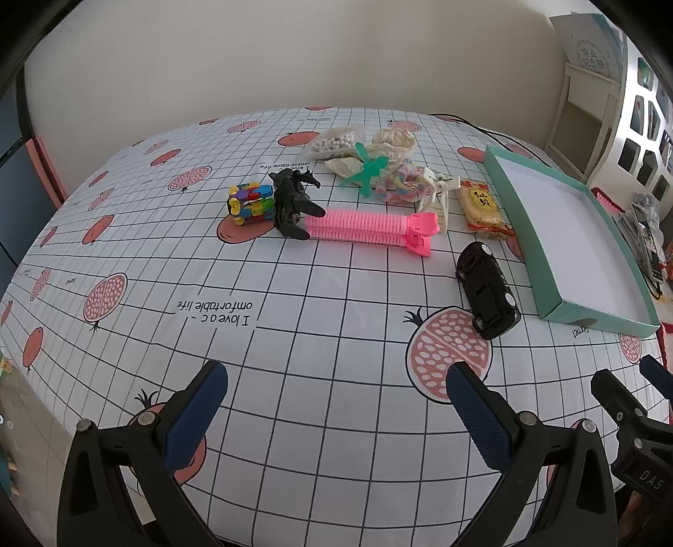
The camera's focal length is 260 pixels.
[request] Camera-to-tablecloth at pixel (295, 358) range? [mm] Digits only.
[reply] 157
